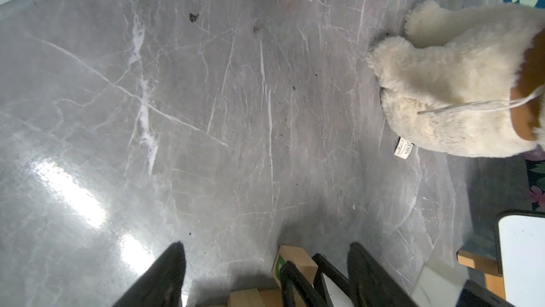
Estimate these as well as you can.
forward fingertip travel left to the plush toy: 4in
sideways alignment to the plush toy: right: 7in
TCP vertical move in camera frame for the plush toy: up
